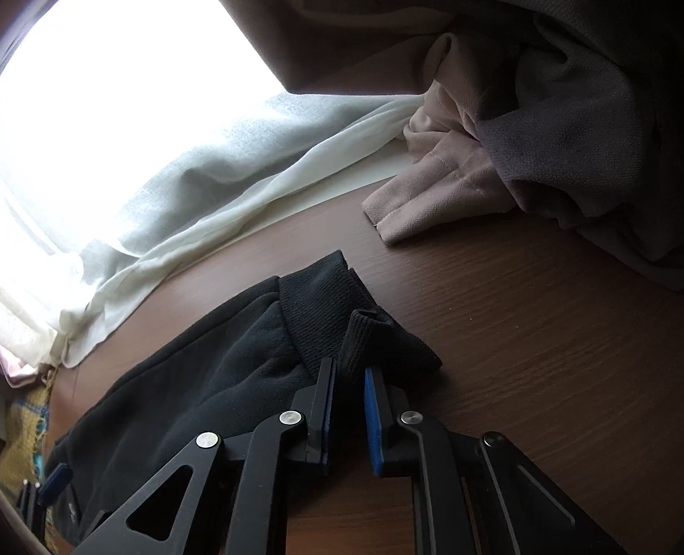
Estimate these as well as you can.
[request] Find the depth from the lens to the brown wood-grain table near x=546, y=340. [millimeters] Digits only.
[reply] 118
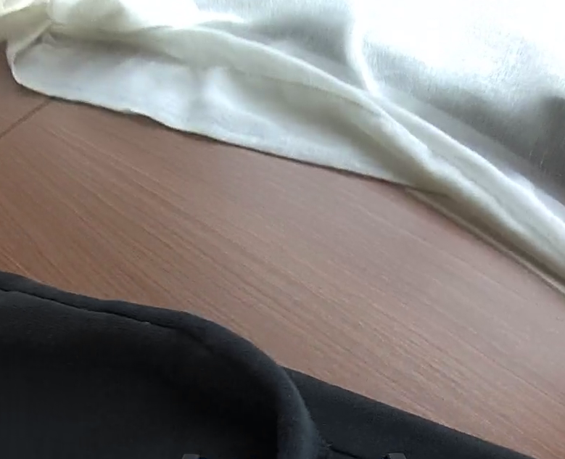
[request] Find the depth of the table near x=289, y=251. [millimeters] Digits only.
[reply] 263
